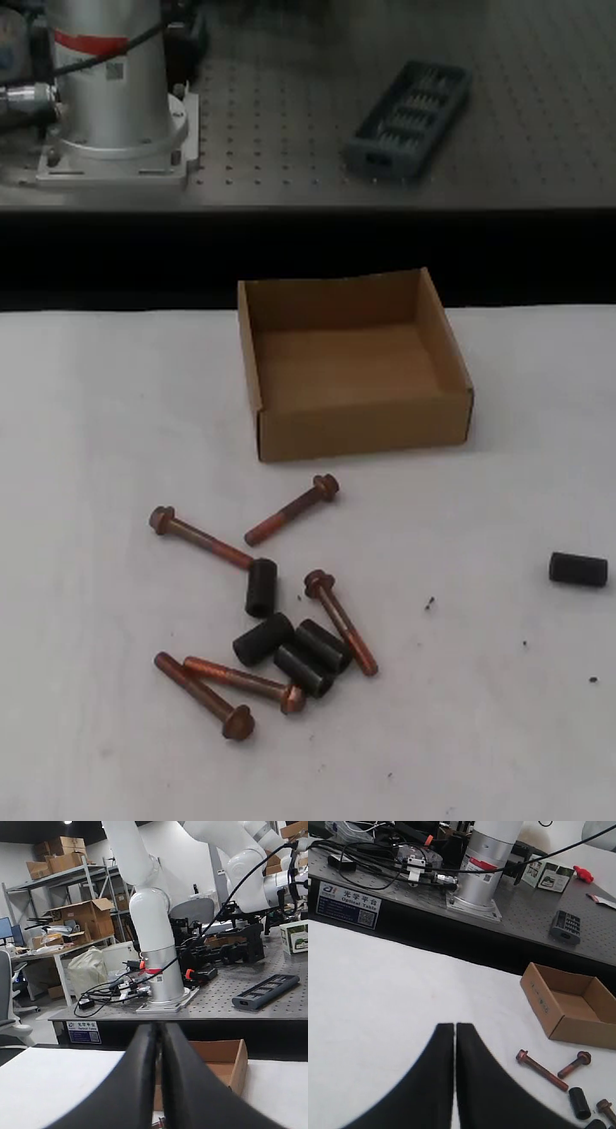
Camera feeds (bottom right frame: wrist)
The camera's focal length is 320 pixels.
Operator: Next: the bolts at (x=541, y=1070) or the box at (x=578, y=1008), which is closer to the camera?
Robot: the bolts
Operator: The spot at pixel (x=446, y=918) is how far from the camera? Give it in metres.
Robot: about 0.638 metres
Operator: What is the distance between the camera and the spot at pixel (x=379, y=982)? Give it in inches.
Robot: about 18.6 inches
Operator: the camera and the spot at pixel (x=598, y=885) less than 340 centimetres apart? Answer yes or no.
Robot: yes
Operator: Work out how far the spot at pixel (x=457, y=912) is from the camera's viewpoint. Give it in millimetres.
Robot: about 664 millimetres
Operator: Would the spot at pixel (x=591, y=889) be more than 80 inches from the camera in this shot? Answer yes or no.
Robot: no
